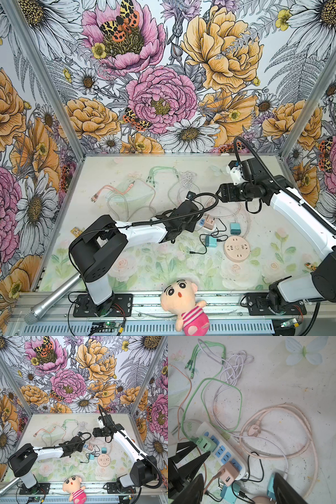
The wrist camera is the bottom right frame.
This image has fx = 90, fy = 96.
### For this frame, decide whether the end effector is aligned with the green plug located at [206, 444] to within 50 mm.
No.

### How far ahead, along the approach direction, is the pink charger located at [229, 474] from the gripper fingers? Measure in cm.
8.3 cm.

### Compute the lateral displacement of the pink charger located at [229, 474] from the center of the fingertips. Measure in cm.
2.0 cm left.

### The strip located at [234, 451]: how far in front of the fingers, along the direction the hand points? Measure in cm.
14.9 cm.

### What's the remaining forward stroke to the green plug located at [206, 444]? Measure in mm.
126 mm.

